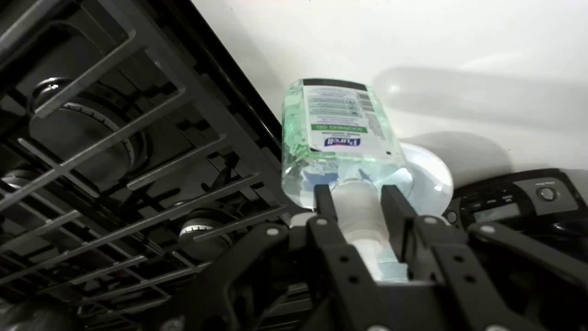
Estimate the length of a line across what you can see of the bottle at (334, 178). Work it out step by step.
True size ≈ 7.1 cm
Edge pixels: (282, 178), (412, 179)
Size in pixels = √((412 - 282)² + (179 - 178)²) = 130 px
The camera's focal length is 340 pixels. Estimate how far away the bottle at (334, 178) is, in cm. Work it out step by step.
Depth = focal length × true size / size in pixels = 340 × 7.1 / 130 = 18.6 cm
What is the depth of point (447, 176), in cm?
30.1
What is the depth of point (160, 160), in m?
0.37
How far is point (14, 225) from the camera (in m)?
0.48
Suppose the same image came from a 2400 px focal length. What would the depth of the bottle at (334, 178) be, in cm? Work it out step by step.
Depth = focal length × true size / size in pixels = 2400 × 7.1 / 130 = 131.1 cm
